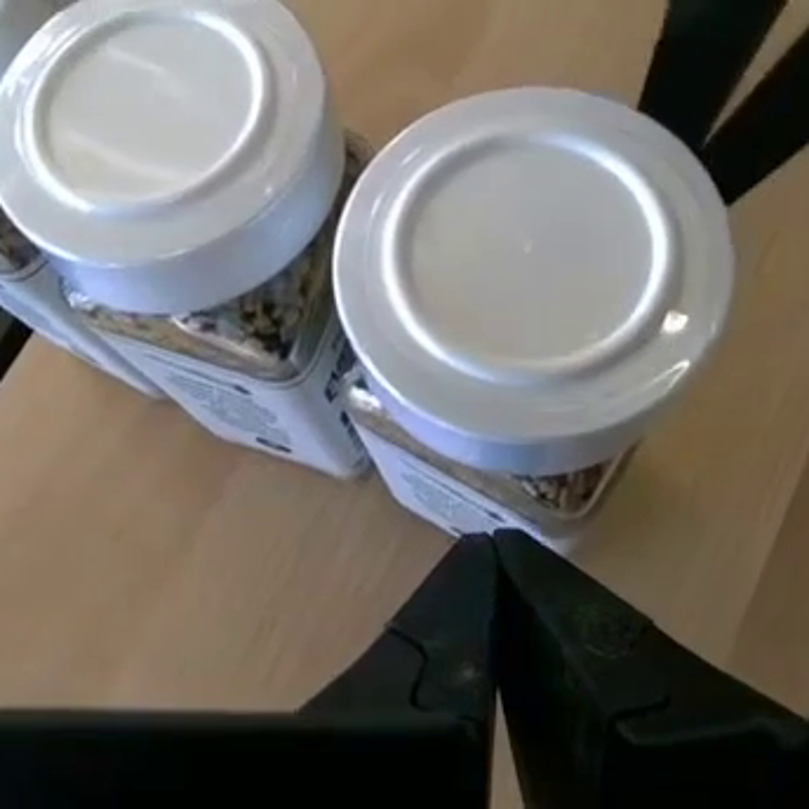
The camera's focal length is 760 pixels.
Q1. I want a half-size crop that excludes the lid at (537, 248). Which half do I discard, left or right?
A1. right

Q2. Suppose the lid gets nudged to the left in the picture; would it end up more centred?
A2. yes

